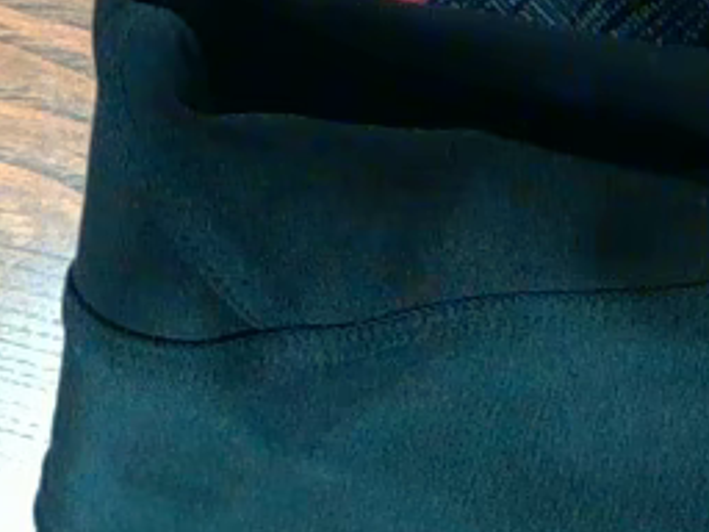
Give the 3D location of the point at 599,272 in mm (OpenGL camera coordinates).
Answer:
(38, -2, -150)

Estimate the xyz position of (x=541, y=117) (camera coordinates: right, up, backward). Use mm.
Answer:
(30, 24, -160)

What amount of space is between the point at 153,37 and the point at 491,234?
6.1 cm

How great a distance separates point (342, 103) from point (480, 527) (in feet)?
0.254

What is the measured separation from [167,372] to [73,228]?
0.271 feet

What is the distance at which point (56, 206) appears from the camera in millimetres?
213

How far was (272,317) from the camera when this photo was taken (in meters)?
0.144

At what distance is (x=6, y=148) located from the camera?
0.211 m

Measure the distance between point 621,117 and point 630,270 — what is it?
2.6 centimetres

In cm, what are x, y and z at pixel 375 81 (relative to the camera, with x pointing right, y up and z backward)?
(0.3, 3.1, -15.7)

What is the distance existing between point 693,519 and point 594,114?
72mm

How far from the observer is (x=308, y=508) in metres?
0.158

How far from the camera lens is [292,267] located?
144 millimetres

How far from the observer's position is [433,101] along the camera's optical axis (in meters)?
0.158

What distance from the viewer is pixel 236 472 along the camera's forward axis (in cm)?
15.4

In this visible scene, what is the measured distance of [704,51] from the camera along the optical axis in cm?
16.1

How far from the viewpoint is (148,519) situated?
159mm

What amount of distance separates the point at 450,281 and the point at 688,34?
0.193 feet
